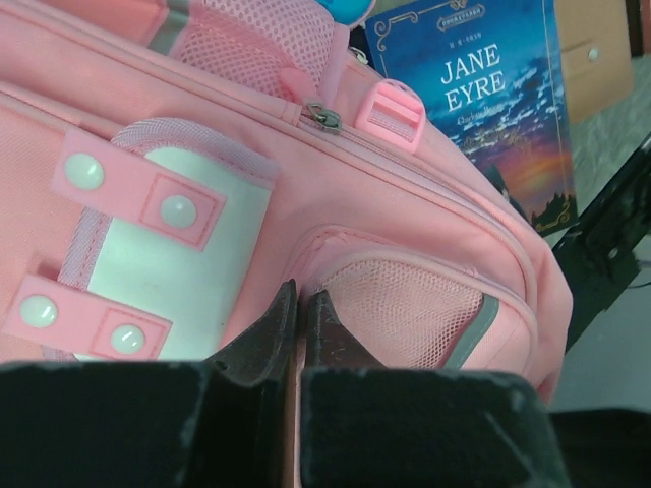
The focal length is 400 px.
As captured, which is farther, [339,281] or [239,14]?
[239,14]

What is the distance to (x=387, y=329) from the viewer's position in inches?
6.15

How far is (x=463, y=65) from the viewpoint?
28.3 centimetres

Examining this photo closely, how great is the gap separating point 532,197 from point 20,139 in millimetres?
353

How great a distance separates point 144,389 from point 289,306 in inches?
3.33

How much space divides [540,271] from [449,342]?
5.3 centimetres

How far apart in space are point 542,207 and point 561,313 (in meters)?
0.208

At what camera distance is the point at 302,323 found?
0.364 ft

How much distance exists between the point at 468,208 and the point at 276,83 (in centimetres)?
9.9

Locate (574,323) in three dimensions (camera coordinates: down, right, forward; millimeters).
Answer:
(85, 277, 436)

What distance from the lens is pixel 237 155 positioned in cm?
16.0

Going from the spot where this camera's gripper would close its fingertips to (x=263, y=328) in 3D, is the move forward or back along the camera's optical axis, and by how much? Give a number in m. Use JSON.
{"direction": "back", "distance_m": 0.050}

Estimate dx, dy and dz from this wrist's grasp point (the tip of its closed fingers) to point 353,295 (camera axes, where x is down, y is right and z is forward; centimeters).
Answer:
(0.1, 1.7, 0.0)

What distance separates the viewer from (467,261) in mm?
166

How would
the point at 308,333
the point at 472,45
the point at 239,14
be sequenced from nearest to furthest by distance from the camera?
the point at 308,333 → the point at 239,14 → the point at 472,45

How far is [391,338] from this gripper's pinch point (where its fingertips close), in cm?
3.8

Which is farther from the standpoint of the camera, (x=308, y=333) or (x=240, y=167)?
(x=240, y=167)

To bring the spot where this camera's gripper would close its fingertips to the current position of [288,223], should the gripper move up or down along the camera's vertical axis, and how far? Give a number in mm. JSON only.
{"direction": "up", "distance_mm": 27}

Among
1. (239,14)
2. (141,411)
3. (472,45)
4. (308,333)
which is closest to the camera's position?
(141,411)

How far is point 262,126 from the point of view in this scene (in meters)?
0.164

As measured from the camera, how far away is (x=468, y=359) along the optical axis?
16.0 cm

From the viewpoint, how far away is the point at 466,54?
28.1 cm

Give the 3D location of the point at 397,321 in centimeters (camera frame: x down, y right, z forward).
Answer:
(2.9, 2.9, 15.6)

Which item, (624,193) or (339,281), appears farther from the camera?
(624,193)

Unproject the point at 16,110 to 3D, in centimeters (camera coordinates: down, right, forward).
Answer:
(-4.8, -10.8, 13.8)

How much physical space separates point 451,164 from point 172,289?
0.416 ft

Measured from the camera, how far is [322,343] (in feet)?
0.296
